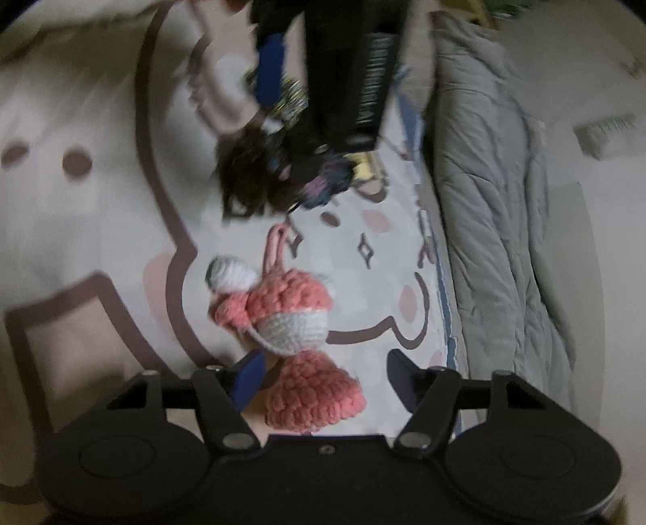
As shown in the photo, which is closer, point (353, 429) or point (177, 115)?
point (177, 115)

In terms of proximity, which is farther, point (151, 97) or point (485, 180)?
point (485, 180)

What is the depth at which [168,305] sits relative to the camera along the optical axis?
0.517ft

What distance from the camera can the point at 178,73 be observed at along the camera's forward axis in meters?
0.176

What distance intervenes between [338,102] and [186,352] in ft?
0.502

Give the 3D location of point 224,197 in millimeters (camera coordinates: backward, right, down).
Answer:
(-200, -75, -59)

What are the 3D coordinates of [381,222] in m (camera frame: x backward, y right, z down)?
(-0.349, 0.061, -0.069)

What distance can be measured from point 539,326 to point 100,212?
35.92 inches

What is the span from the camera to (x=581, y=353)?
78.5cm

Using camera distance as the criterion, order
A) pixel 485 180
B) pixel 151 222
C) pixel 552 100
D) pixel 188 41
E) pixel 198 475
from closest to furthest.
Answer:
pixel 198 475, pixel 151 222, pixel 188 41, pixel 485 180, pixel 552 100

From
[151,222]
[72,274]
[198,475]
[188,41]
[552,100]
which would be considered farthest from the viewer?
[552,100]

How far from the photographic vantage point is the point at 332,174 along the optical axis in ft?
0.657

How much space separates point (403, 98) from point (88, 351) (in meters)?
0.547

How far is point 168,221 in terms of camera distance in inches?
6.51

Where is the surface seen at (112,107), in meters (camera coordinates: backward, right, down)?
(-0.135, -0.145, -0.116)

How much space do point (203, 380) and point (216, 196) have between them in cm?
14.8

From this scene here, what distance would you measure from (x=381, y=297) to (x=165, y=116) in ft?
0.887

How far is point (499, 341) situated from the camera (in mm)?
550

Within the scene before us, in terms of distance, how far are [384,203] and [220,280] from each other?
24.7cm

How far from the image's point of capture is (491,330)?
1.810 feet

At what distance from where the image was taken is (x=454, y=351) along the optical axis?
48.5cm

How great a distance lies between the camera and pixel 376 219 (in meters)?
0.343

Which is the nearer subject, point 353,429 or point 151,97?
point 151,97
